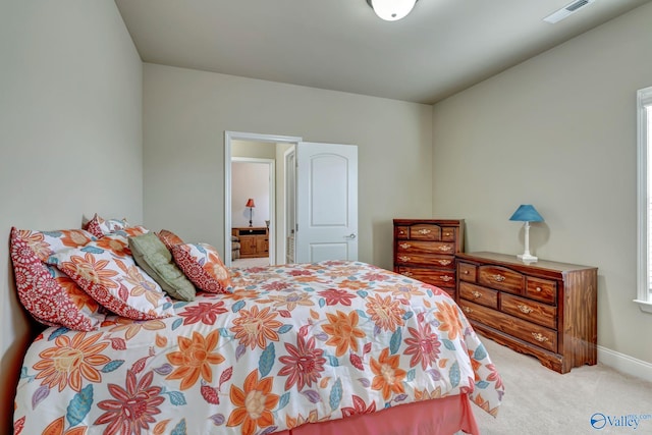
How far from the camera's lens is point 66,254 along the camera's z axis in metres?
1.19

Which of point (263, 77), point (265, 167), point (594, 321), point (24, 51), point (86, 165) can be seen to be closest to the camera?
point (24, 51)

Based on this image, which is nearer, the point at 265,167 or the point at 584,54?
the point at 584,54

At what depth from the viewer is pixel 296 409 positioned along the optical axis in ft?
4.37

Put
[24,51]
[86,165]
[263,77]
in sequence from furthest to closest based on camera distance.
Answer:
[263,77] → [86,165] → [24,51]

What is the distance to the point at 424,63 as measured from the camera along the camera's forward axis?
126 inches

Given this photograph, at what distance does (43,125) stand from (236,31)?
1.81 metres

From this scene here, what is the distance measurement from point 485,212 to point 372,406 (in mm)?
2906

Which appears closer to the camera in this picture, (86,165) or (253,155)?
(86,165)

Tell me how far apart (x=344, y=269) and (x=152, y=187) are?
7.44ft

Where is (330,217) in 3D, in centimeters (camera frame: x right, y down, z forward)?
(6, 0, 383)

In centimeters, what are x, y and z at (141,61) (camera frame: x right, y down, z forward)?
(-187, -158, 314)

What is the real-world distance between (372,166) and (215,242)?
2.21 metres

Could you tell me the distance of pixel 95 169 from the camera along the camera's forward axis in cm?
193

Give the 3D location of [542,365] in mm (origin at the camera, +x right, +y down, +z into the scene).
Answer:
(1719, 1173, 2463)

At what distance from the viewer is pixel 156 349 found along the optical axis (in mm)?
1196

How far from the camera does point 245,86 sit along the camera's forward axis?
3551 mm

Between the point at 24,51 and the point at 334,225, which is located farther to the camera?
the point at 334,225

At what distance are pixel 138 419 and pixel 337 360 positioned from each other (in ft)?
2.65

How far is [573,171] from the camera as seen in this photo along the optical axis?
2.73 meters

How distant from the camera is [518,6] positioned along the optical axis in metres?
2.27

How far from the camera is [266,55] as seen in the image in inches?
120

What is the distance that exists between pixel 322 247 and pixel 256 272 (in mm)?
1535
